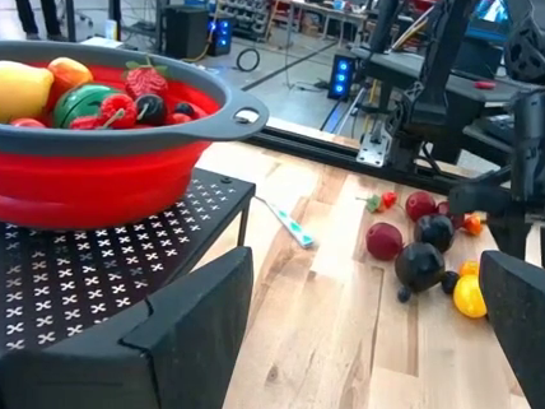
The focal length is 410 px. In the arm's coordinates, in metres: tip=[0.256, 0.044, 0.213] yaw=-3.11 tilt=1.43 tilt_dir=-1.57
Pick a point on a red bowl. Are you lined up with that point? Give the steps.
Red bowl: pixel (71, 179)
Spot straight below the gripper: below the picture
Offset right in the picture: about -0.132 m
Offset up in the picture: about 0.096 m
Picture right, in the arm's axes = (cos(yaw), sin(yaw)) = (cos(-3.11), sin(-3.11)) = (-1.000, -0.032)
Picture up, in the arm's axes = (-sin(yaw), cos(yaw)) = (0.032, -1.000)
Move = offset right * picture right + offset up * picture up = -0.132 * (-1.000, -0.032) + 0.096 * (0.032, -1.000) = (0.135, -0.092) m
New position = tip + move = (0.256, 0.044) + (0.135, -0.092) = (0.391, -0.048) m
Distance to move = sqrt(0.135^2 + (-0.092)^2) = 0.163 m
Lined up (within 0.02 m)? 0.163 >= 0.02, so no
